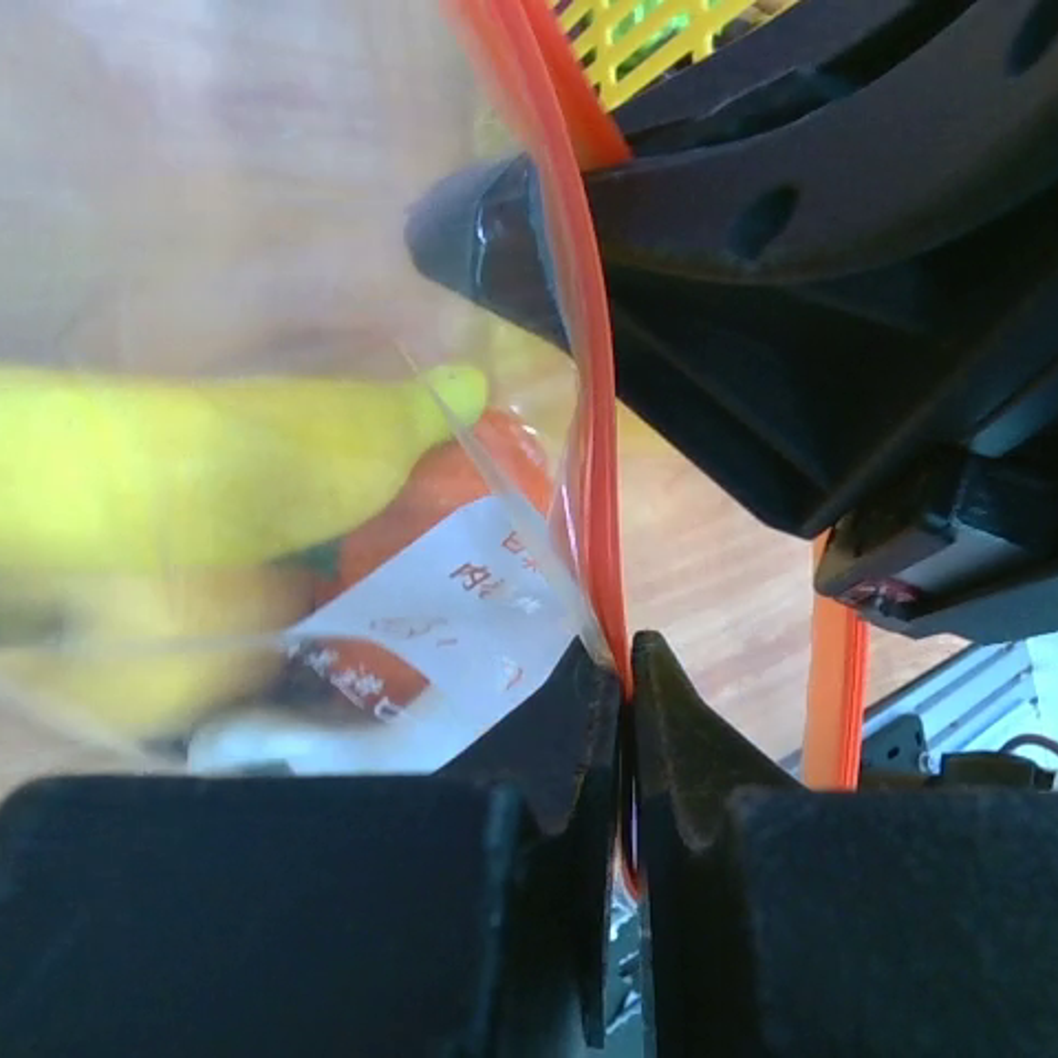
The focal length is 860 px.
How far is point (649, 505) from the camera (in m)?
0.471
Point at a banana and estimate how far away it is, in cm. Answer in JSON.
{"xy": [38, 468], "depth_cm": 28.3}
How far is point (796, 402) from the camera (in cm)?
11.4
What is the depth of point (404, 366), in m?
0.378
